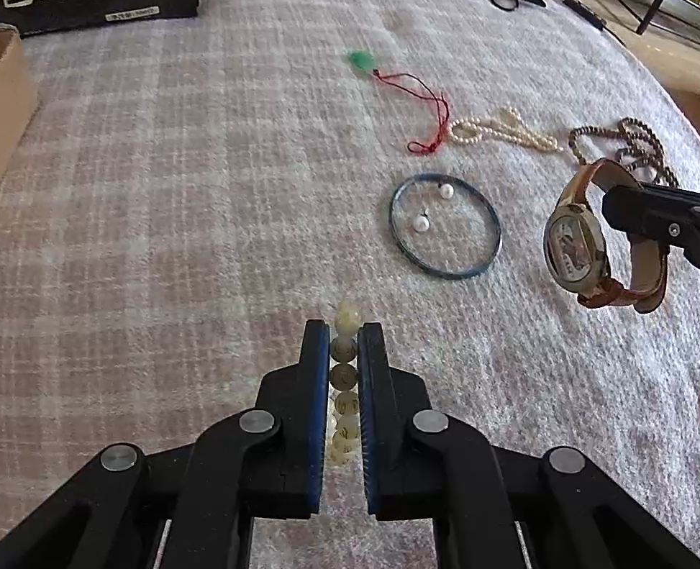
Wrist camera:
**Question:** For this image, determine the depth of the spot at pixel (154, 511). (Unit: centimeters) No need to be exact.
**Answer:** 6

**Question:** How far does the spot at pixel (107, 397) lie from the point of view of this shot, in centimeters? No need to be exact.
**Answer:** 18

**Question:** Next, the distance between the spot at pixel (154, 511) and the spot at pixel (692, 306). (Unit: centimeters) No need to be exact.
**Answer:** 35

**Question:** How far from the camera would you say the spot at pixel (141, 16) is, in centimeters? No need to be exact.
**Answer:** 29

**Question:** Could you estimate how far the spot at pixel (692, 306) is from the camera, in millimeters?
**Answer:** 262

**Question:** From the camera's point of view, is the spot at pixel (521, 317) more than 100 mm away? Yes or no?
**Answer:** Yes.

